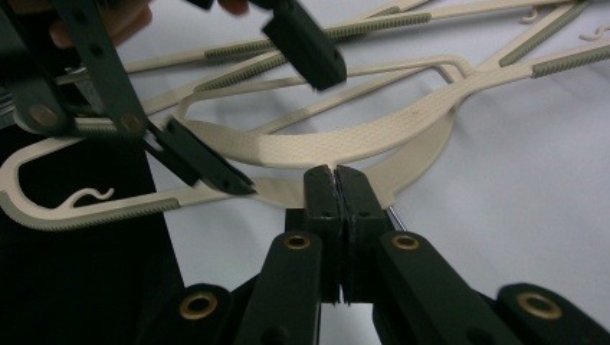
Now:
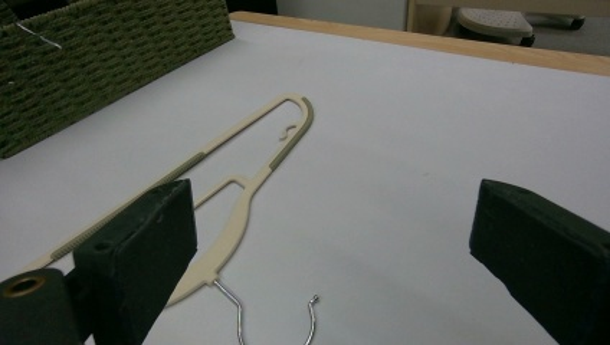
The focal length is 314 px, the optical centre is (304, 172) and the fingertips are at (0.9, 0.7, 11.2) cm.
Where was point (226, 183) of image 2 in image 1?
[427, 66]
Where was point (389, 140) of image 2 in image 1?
out of view
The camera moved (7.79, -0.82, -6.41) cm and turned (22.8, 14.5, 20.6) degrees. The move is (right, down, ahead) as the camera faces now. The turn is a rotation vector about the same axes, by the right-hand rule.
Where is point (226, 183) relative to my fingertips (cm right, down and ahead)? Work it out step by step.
Same point in image 1: (427, 66)
Lens distortion: small
With the camera's turn undone = (427, 66) rotated by (-22.8, -14.5, -20.6) degrees = (319, 176)
Disparity in x = 319 − 226 = 93 px
Pixels from centre = 319 − 304 = 15 px
Depth = (focal length × move right − pixels from centre × move ahead) ÷ disparity = (314 × 7.79 − 15 × (-6.41)) ÷ 93 = (2446.06 − (-96.15)) ÷ 93 = 2542.21 ÷ 93 = 27.3 cm
Right of the camera = (x − centre x) × depth ÷ focal length = (226 − 304) × 27.3 ÷ 314 = -6.8 cm
Down from the camera = (y − centre y) × depth ÷ focal length = (183 − 172) × 27.3 ÷ 314 = 1.0 cm
From the fingertips = (right, down, depth) − fingertips = (-6.8, 1.0, 27.3) − (0.9, 0.7, 11.2) = (-7.7, 0.3, 16.1) cm
Between the fingers? no
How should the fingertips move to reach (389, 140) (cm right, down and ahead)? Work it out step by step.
Same point in image 1: out of view, so can't triangulate
Estimated depth ≈ 29.5 cm
Right of the camera = (x − centre x) × depth ÷ focal length = (389 − 304) × 29.5 ÷ 314 = 8.0 cm
Down from the camera = (y − centre y) × depth ÷ focal length = (140 − 172) × 29.5 ÷ 314 = -3.0 cm
From the fingertips = (right, down, depth) − fingertips = (8.0, -3.0, 29.5) − (0.9, 0.7, 11.2) = (7.1, -3.7, 18.3) cm
Between the fingers? no
